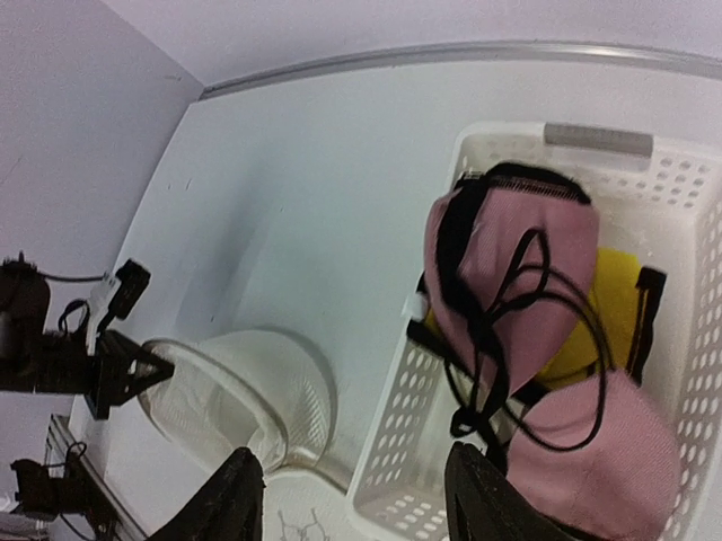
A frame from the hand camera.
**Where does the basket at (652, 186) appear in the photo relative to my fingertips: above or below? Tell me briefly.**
The basket at (652, 186) appears above the fingertips in the photo.

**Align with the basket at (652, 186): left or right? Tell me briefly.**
From what I can see, right.

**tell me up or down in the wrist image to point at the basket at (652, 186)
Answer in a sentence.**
Head up to aim at the basket at (652, 186).

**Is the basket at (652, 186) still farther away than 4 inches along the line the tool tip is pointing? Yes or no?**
Yes

